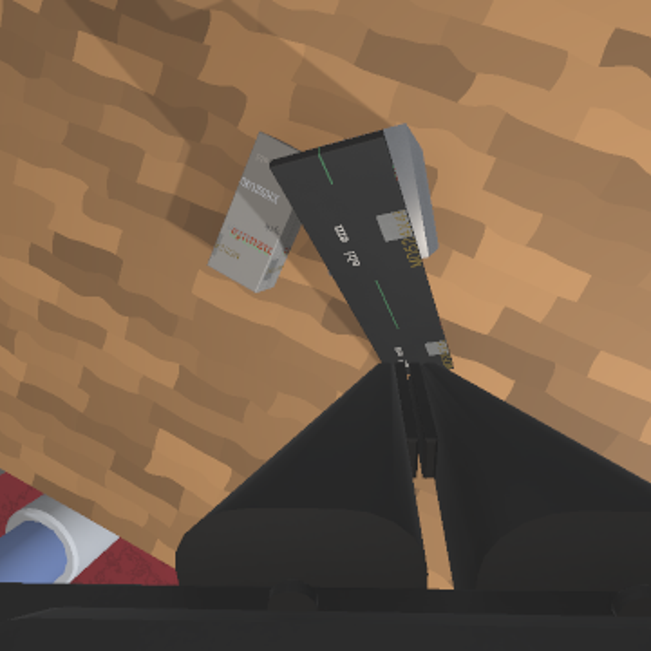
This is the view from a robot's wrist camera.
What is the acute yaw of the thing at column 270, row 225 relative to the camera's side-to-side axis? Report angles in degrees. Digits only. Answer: 64
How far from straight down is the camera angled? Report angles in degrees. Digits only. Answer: 21
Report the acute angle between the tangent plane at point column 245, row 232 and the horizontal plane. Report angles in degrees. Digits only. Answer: 0
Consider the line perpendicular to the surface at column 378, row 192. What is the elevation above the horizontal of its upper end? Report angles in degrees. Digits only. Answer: 43
